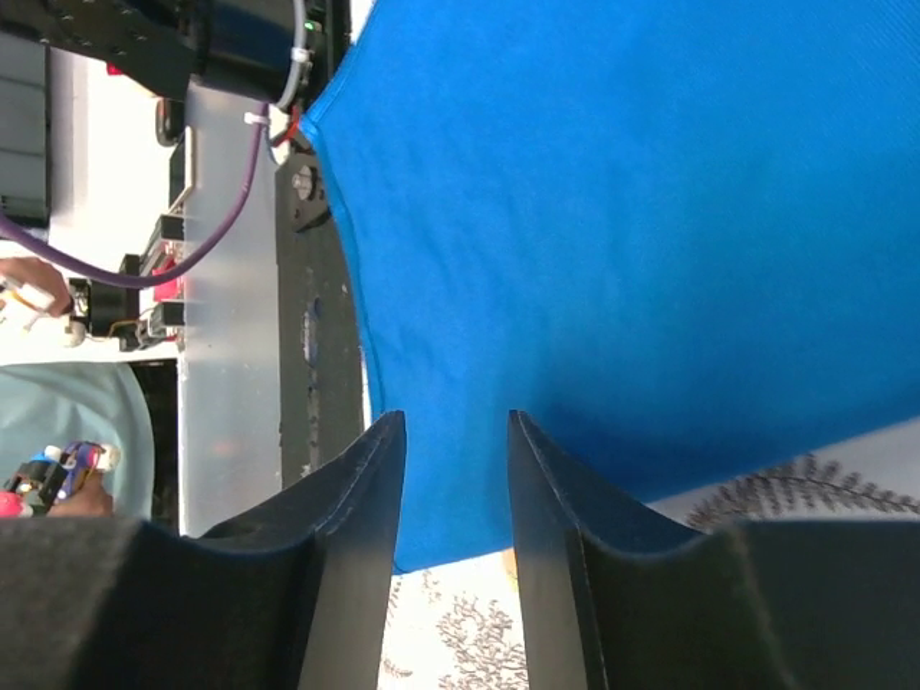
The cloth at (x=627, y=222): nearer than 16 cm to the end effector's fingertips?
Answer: Yes.
